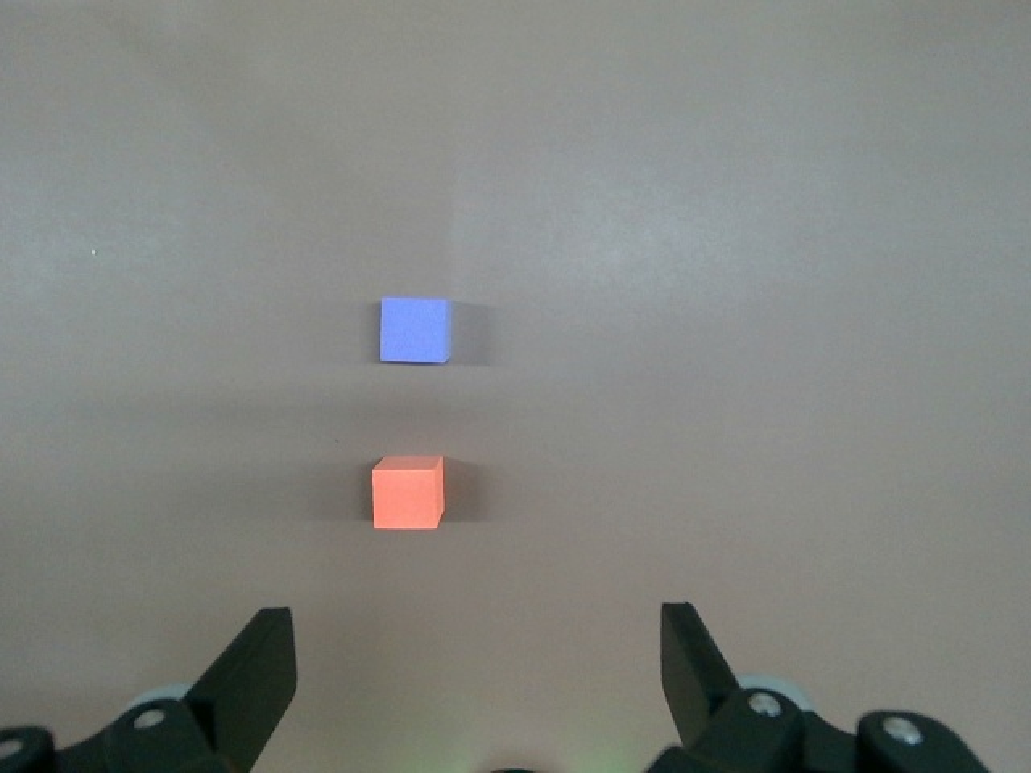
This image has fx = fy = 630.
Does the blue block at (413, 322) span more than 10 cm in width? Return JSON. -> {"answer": false}
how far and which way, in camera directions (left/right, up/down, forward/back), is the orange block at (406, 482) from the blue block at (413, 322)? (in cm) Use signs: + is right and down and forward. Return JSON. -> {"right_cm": -1.0, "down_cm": 15.3, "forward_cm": 2.0}
